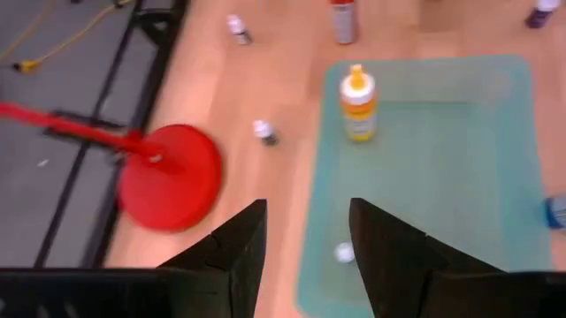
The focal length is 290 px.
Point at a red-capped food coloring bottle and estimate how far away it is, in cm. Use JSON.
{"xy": [345, 17], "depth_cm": 35.3}
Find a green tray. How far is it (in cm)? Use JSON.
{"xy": [445, 168], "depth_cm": 30.7}
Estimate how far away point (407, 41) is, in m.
0.373
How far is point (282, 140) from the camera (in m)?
0.372
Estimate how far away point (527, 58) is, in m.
0.325
